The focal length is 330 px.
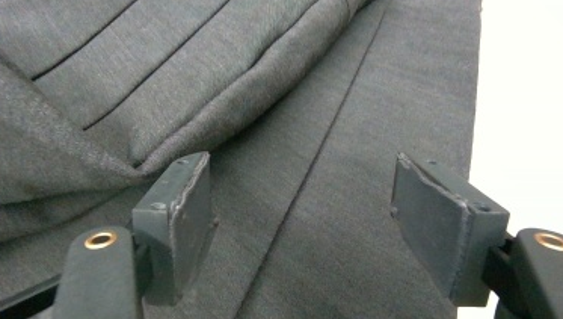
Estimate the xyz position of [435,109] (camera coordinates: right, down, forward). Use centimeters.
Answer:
(7.1, -2.3, 15.3)

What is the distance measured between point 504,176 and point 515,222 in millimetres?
20

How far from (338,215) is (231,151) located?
0.06m

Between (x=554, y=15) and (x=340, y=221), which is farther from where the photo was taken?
(x=554, y=15)

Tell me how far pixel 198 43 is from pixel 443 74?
0.13 m

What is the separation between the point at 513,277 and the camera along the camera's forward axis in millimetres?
59

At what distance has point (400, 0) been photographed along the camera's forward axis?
19.0 centimetres

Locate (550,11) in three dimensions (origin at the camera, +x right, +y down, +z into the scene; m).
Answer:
(0.143, -0.079, 0.176)

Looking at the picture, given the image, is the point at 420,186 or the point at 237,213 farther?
the point at 237,213

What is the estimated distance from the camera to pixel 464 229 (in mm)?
67

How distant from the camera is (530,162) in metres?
0.14

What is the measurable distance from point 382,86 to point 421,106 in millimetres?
21

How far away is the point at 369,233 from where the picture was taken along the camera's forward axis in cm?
13.0

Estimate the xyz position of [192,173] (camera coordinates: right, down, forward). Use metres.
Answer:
(-0.023, 0.003, 0.084)

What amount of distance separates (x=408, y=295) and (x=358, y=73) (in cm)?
10.5

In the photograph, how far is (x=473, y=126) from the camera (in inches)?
5.79

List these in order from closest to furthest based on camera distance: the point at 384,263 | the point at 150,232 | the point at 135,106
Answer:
the point at 150,232 < the point at 384,263 < the point at 135,106

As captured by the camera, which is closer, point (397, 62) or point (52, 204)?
point (52, 204)

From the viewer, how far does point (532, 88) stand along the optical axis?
155mm

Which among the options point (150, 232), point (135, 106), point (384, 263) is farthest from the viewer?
point (135, 106)

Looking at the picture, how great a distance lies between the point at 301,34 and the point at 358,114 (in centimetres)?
5.0

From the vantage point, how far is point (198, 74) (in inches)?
6.63

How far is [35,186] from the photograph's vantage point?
0.12 meters
